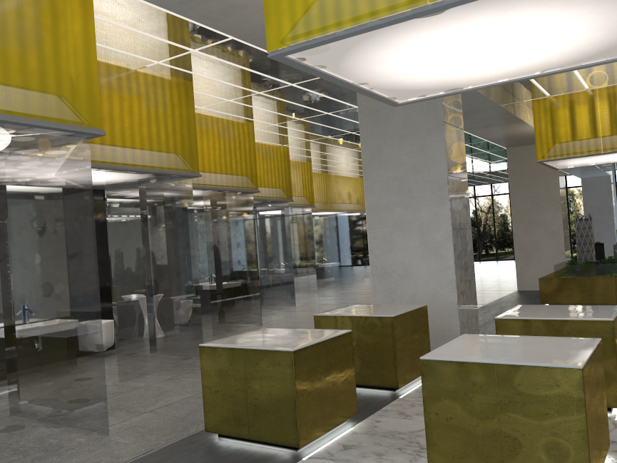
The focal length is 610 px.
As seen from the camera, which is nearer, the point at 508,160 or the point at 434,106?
the point at 434,106

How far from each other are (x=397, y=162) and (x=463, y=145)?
5.10 ft

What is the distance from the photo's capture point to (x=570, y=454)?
5478 mm

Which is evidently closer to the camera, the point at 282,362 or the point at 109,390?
the point at 282,362

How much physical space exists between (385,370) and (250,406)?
301 cm

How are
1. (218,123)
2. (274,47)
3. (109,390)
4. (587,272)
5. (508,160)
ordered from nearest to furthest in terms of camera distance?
(274,47), (109,390), (218,123), (587,272), (508,160)

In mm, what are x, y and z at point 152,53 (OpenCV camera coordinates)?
(-2779, -3224, 10708)

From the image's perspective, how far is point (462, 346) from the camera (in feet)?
21.5

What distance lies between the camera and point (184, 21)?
9.43 meters

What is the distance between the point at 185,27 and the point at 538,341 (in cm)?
679

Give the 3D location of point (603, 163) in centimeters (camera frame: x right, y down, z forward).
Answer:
(883, -208, 2105)

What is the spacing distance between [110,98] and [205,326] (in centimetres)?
906

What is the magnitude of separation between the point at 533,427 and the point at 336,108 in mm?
12603

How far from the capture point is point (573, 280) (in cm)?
1890

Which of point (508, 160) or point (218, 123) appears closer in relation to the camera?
point (218, 123)

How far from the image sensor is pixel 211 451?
6.81 metres

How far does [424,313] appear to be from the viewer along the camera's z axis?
34.5 feet

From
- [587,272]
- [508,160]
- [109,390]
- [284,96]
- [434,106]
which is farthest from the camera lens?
[508,160]

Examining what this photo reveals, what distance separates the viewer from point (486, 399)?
5.76m

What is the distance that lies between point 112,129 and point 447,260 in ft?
21.8

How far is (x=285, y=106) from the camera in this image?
53.3ft

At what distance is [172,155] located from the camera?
1211cm

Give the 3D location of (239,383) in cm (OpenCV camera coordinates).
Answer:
(-80, 175, 697)
